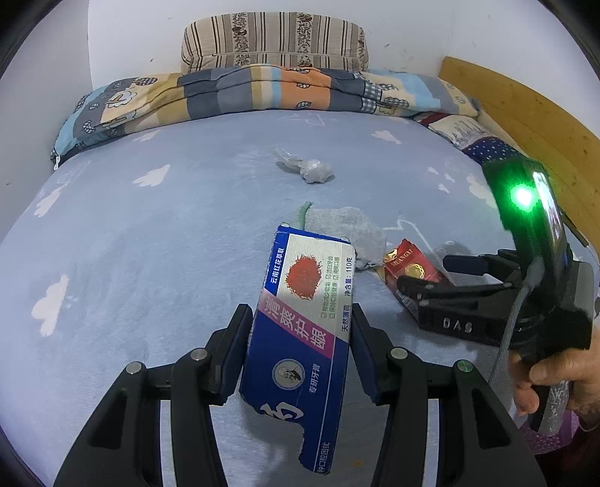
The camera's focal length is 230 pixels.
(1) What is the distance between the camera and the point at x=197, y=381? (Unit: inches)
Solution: roughly 2.4in
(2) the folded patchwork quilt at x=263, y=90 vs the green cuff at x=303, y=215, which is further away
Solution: the folded patchwork quilt
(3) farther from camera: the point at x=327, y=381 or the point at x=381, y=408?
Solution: the point at x=381, y=408
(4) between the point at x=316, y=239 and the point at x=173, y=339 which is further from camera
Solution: the point at x=173, y=339
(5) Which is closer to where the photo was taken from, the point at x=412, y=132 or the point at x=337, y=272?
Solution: the point at x=337, y=272
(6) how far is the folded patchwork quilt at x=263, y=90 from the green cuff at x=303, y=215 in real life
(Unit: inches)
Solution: roughly 23.5in
